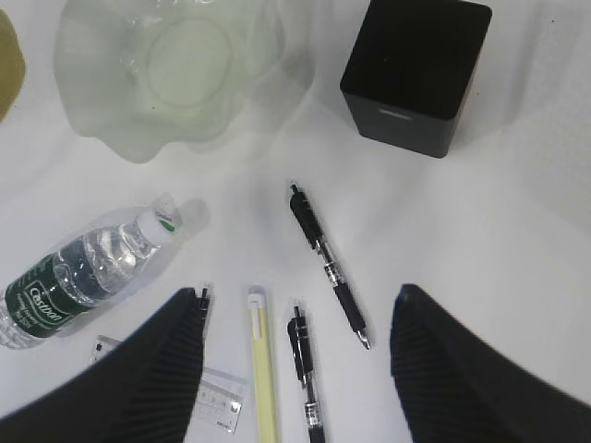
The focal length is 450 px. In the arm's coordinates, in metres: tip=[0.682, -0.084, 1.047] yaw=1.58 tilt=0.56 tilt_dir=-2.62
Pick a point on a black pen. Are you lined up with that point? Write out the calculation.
Black pen: pixel (300, 207)
Going straight down, the gripper lands at: (380, 251)
Error right in the picture ≈ -0.067 m
Error up in the picture ≈ 0.038 m
Picture right, in the arm's axes = (cos(yaw), sin(yaw)) = (cos(1.58), sin(1.58)) = (-0.009, 1.000)
Picture up, in the arm's axes = (-sin(yaw), cos(yaw)) = (-1.000, -0.009)
Move = error right × picture right + error up × picture up = -0.067 × (-0.009, 1.000) + 0.038 × (-1.000, -0.009) = (-0.037, -0.067) m
Target = tip + move = (0.682, -0.084) + (-0.037, -0.067) = (0.645, -0.151) m
Distance to move = √((-0.037)² + (-0.067)²) = 0.077 m
Lined up (within 0.02 m)? 0.077 ≥ 0.02, so no
